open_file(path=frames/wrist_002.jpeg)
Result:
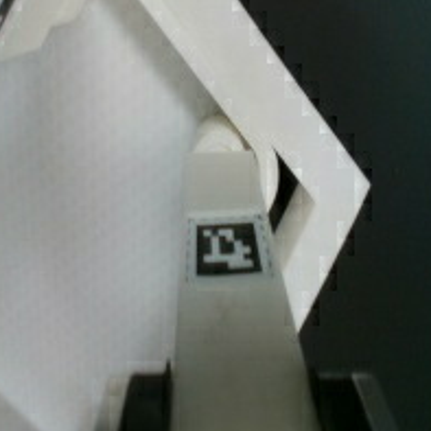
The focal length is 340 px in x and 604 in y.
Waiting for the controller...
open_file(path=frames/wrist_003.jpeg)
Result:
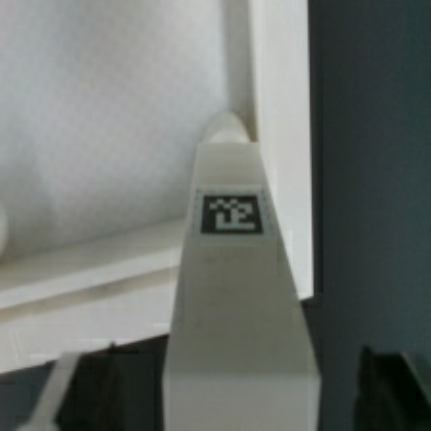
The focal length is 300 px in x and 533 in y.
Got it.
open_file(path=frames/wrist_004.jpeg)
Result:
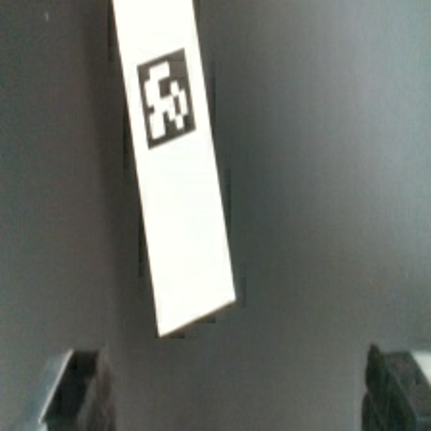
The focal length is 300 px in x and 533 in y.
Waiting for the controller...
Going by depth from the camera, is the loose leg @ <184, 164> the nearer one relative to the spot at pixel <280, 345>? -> yes
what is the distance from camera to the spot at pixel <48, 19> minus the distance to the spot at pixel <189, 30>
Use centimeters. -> about 2.8 cm
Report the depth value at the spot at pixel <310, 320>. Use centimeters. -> about 14.9 cm
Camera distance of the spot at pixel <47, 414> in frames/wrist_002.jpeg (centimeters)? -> about 22.9 cm
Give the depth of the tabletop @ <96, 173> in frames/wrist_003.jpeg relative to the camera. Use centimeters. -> about 19.6 cm
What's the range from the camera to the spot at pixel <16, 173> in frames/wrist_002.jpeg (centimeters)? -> about 20.1 cm
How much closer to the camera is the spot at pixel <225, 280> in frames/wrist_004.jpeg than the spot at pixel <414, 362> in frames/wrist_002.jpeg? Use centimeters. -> 11.0 cm
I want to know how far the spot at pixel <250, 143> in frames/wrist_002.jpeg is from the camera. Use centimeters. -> about 17.2 cm
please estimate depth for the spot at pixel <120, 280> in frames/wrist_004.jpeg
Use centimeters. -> about 14.6 cm
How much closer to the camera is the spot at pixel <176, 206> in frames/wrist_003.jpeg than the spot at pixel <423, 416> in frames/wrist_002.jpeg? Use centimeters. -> 3.6 cm
